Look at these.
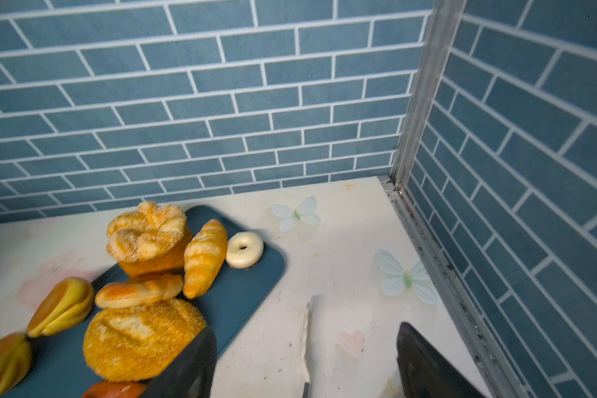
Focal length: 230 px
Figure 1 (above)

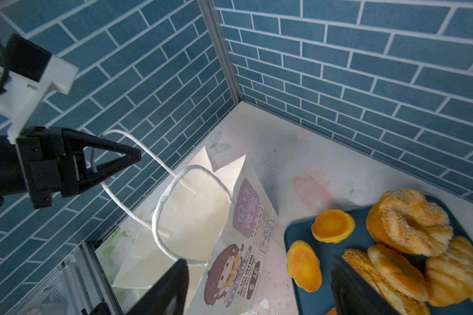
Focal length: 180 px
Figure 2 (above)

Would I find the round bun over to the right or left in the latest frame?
right

